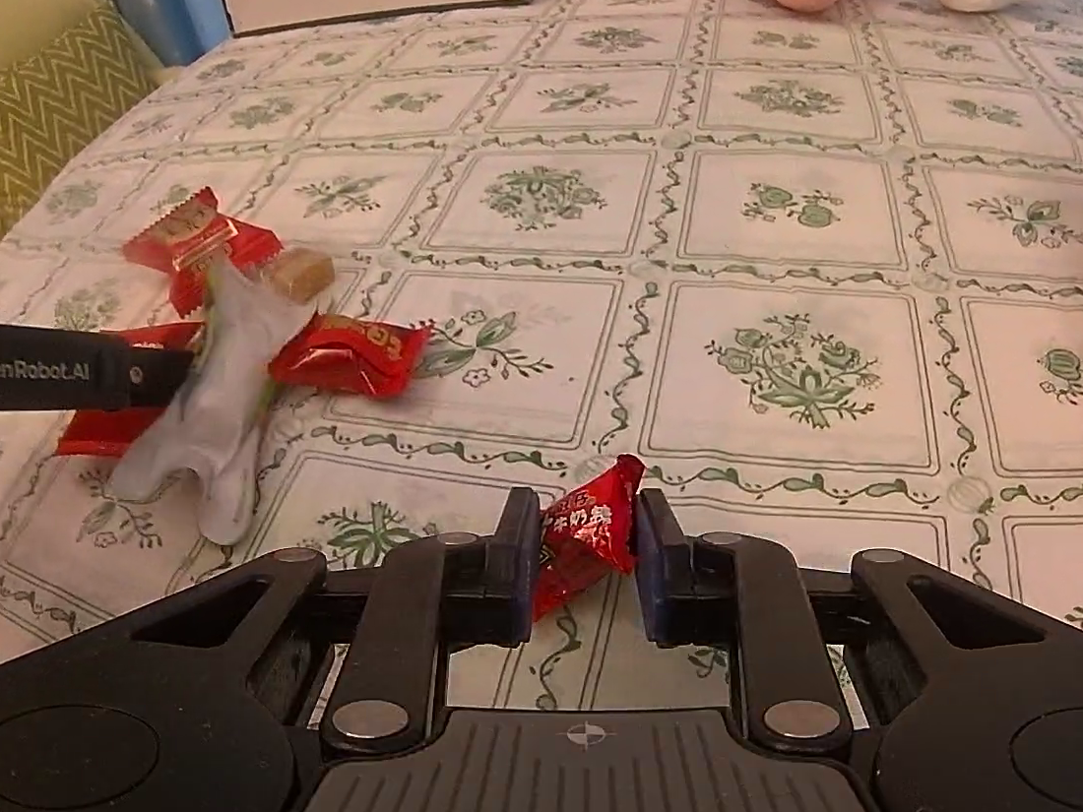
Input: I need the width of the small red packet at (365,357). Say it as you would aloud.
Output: One inch
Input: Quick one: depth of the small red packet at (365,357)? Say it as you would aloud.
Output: Nine inches
